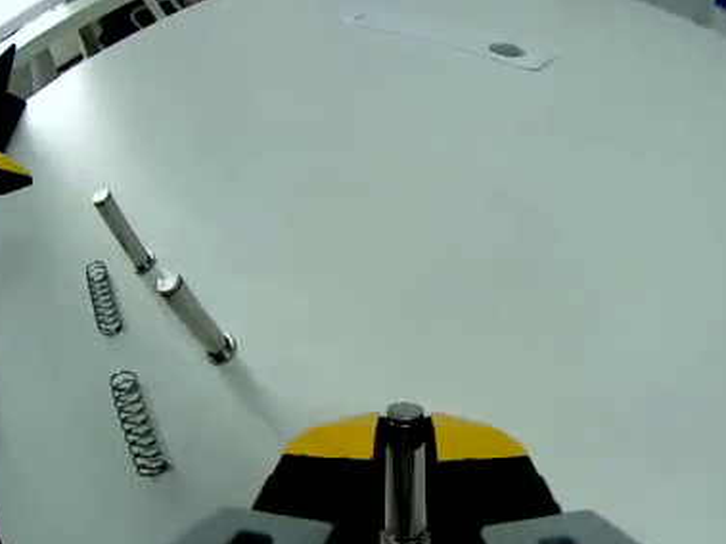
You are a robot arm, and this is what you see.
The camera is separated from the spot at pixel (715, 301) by 16.7 centimetres.
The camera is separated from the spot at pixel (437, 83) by 32.8 centimetres.
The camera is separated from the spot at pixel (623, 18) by 47.4 centimetres.
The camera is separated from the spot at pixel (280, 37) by 44.1 centimetres.
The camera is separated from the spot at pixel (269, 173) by 26.8 centimetres.
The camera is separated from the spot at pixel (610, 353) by 16.4 centimetres.
